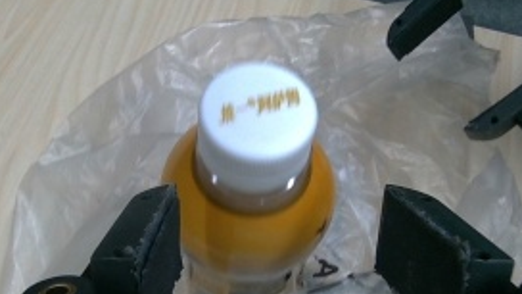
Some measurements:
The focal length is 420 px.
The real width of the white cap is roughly 28 millimeters.
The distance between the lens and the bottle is 100 millimeters.
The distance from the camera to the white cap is 101 millimeters.
